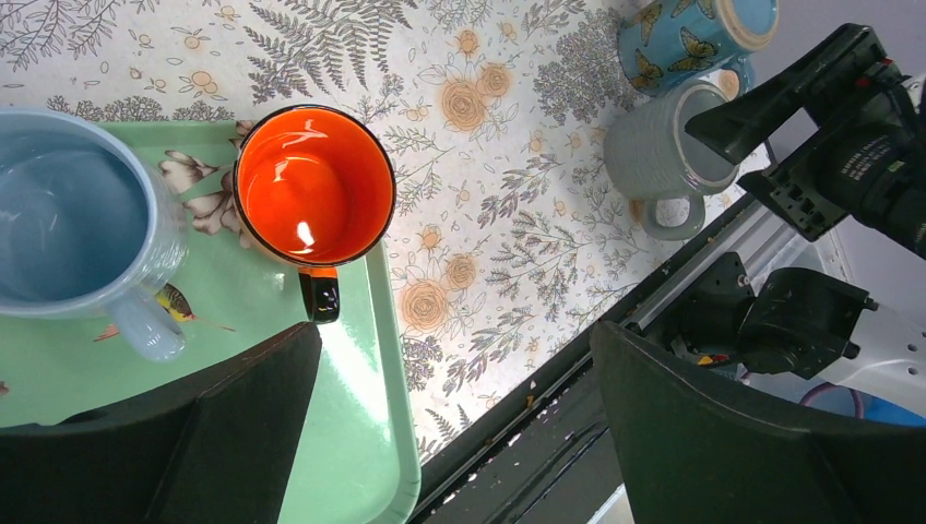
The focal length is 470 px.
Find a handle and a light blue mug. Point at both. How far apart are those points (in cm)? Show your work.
Handle: at (143, 321), depth ≈ 22.6 cm
Light blue mug: at (686, 37), depth ≈ 41.3 cm
Gap across the image ≈ 42.1 cm
Depth gap = 41.3 - 22.6 = 18.7 cm
Total distance = √(gap across the image² + depth gap²) = √(42.1² + 18.7²) = 46.1 cm
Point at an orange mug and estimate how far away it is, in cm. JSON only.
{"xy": [313, 182], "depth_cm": 33.2}
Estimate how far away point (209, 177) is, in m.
0.308
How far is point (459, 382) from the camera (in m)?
0.389
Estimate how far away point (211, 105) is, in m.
0.314
